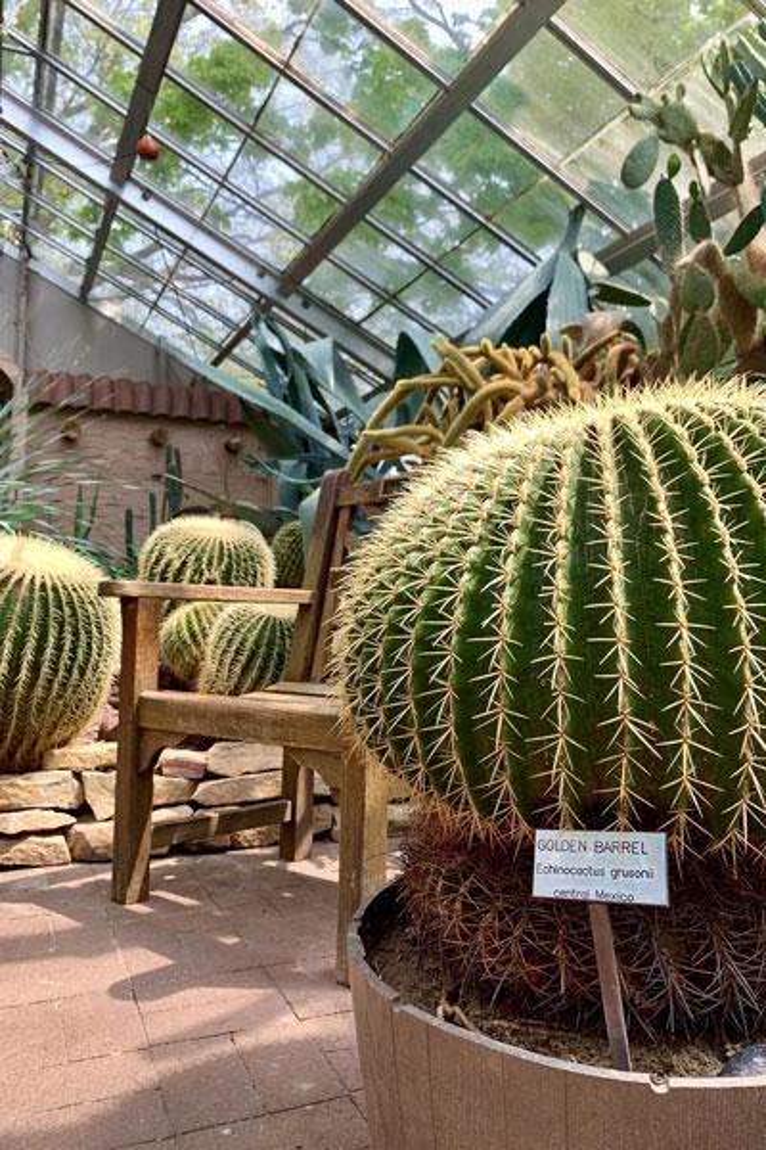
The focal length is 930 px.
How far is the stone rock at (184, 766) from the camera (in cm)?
255.5
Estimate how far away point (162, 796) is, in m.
2.42
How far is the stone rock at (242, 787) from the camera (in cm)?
256.6
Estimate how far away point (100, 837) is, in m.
2.41
